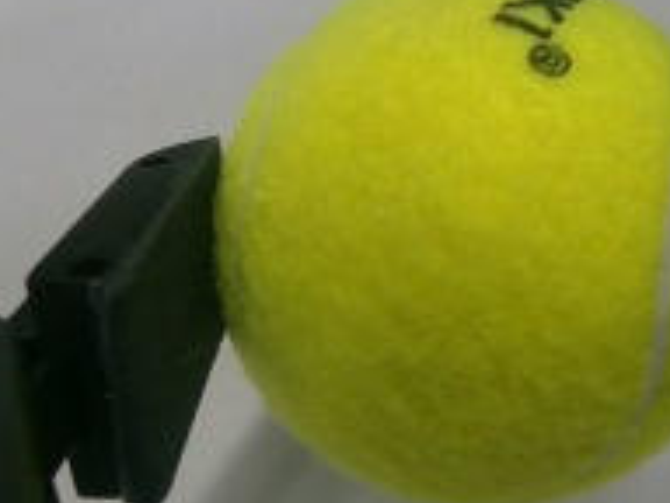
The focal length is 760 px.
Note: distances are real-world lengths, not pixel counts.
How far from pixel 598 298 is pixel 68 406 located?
5.3 cm

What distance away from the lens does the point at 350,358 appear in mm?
67

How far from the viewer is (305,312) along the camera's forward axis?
0.068m

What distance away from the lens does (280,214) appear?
2.72 inches

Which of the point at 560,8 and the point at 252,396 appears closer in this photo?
the point at 560,8

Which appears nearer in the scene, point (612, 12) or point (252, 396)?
point (612, 12)

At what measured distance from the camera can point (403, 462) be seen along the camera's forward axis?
0.071 metres

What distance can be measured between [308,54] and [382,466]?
0.133 feet

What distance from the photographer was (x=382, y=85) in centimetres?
6.5

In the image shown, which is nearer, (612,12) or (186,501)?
(612,12)

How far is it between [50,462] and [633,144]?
6.0cm

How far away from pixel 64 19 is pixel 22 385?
0.146 m

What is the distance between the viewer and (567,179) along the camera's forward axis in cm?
6.0

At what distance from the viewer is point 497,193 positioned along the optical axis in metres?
0.060

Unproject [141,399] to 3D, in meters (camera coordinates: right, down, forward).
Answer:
(-0.019, 0.015, 0.080)

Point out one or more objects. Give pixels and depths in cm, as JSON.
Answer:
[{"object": "held tennis ball", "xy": [490, 235], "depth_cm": 6.0}]

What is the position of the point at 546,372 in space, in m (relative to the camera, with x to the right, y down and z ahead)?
(0.018, 0.010, 0.062)

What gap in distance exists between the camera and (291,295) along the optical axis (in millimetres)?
69
